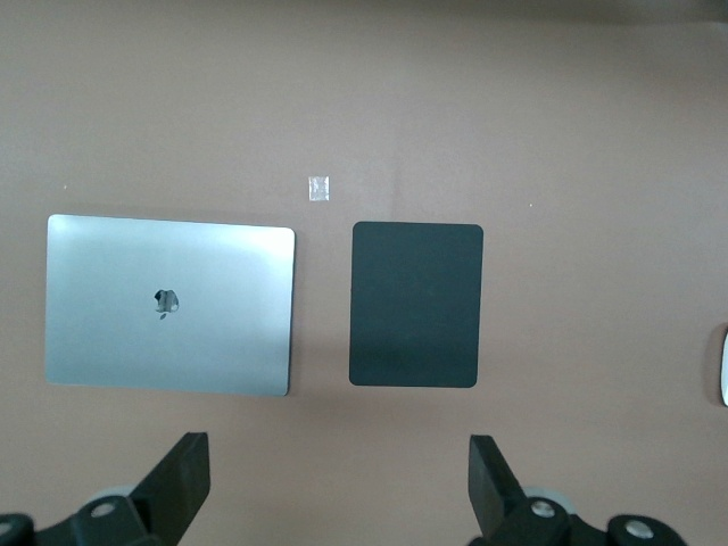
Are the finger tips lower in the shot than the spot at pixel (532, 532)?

no

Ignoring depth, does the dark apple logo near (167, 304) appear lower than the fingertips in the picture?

no

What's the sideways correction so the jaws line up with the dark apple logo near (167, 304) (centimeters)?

23.8 cm to the left

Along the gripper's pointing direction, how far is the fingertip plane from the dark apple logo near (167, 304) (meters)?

around 0.380 m

